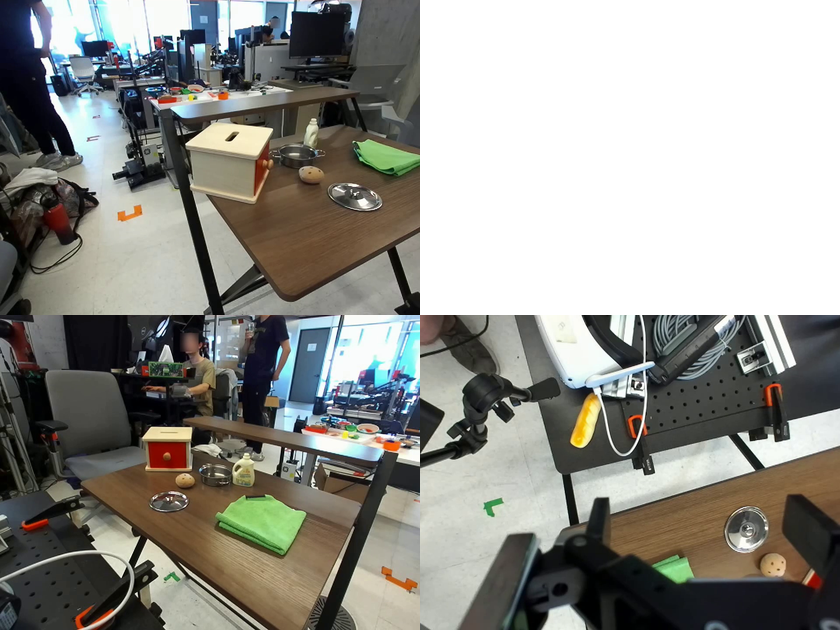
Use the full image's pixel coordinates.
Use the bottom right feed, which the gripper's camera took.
<question>Which lies at the greater depth: the towel at <676, 570> or the point at <427, 540>?</question>
<answer>The point at <427, 540> is further away.</answer>
<question>Could you estimate how far the table at <679, 525> is from the camera?</question>
<answer>Somewhere near 25.0 inches.</answer>
<question>Of the two, the point at <494, 454> and the black bench at <715, 406>, which one is farther back?</question>
<answer>That would be the point at <494, 454>.</answer>
